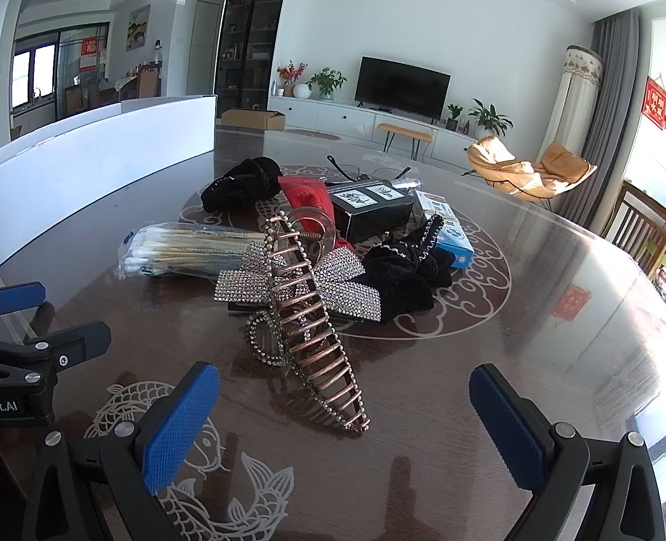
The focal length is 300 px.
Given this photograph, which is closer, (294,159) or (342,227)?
(342,227)

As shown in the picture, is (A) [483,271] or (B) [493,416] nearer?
(B) [493,416]

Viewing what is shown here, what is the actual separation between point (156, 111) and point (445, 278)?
0.407 metres

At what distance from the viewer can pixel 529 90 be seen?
1.998 metres

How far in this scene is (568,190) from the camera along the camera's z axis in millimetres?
1920

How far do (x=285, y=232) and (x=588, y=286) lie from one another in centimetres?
39.7

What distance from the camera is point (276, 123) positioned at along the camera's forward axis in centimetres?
275.0

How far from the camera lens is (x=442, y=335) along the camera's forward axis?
0.625 ft

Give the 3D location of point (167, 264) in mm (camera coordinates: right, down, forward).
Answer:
(-114, -5, 184)

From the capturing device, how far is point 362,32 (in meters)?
2.292

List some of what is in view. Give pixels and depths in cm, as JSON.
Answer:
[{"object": "red packet", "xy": [305, 199], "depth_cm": 22.7}, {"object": "dark wooden table", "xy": [555, 358], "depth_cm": 18.2}, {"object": "rhinestone bow clip", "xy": [352, 285], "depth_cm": 17.5}, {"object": "black box", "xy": [369, 203], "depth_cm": 26.6}, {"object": "blue box", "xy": [453, 236], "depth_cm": 26.0}]

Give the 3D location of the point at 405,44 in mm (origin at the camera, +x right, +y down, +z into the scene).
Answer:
(679, -2223, 2232)

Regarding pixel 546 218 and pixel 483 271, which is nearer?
pixel 483 271

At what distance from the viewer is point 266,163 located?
1.029 ft

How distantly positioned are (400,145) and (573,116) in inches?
67.07

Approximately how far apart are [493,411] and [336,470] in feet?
0.242

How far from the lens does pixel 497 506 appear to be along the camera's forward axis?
3.70 inches

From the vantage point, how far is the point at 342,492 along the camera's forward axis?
10.3cm
